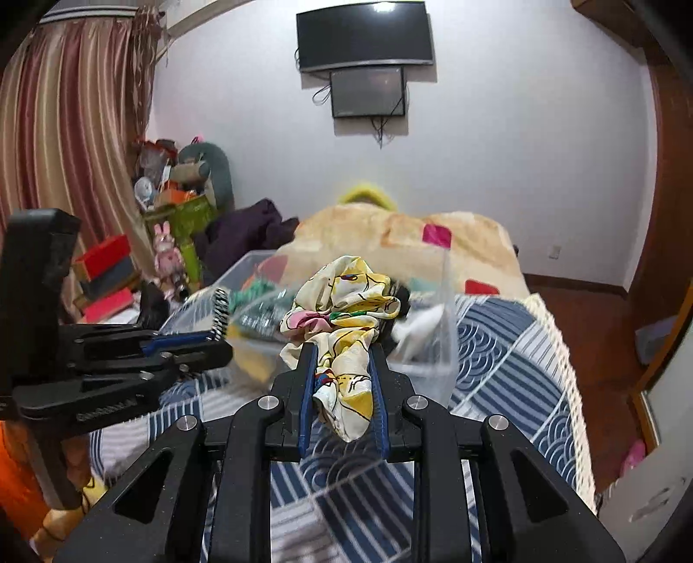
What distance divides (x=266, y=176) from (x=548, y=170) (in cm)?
173.6

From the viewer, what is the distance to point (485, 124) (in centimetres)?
107.6

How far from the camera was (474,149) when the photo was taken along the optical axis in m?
1.173

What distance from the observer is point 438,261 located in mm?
272

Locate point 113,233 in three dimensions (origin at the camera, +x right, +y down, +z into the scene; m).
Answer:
(-1.467, -0.354, 1.261)

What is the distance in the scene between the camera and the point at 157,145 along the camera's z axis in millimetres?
1384

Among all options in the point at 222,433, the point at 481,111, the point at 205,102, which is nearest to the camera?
the point at 222,433

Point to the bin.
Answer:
[442,329]

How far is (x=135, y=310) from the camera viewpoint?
0.700 meters

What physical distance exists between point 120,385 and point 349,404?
96 millimetres

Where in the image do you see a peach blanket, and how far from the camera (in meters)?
(390, 234), 0.721 meters

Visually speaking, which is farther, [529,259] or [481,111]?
[529,259]

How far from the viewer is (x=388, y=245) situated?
0.689m

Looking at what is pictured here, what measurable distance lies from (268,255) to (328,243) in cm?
43.0

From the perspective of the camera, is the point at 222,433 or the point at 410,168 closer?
the point at 222,433

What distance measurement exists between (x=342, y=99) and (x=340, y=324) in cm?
143.3

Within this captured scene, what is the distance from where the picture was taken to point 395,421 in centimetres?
7.1

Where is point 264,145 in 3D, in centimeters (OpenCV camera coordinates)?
(-45.8, -88.3, 145.5)

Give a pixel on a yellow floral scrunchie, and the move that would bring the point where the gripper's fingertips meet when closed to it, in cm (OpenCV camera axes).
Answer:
(342, 303), offset (0.1, -2.8, 0.6)

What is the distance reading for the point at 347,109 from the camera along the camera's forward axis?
117.8 centimetres
